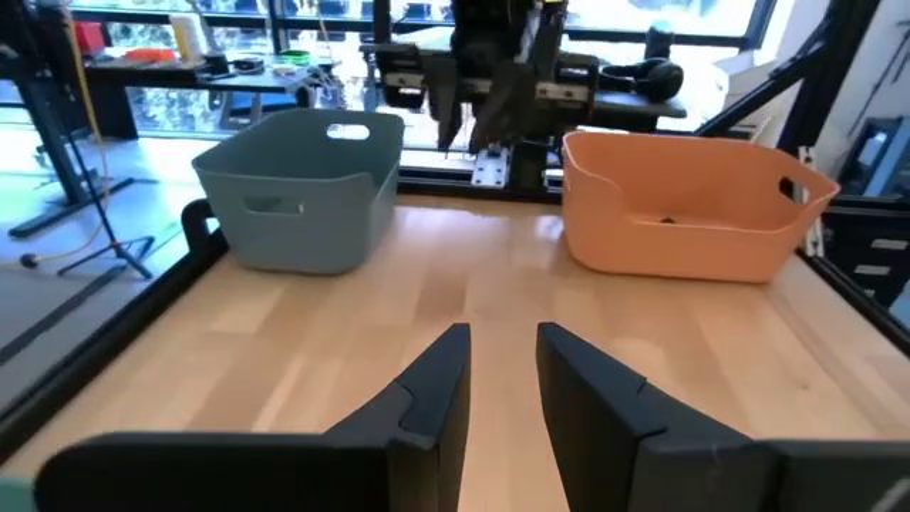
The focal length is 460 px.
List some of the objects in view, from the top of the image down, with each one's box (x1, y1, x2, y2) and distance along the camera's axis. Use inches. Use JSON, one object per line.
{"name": "black desk", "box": [85, 57, 307, 139], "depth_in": 72.1}
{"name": "gray plastic bin", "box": [192, 110, 404, 273], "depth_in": 17.2}
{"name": "black tripod stand", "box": [57, 127, 155, 280], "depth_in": 82.7}
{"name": "orange plastic bin", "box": [563, 132, 839, 283], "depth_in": 25.3}

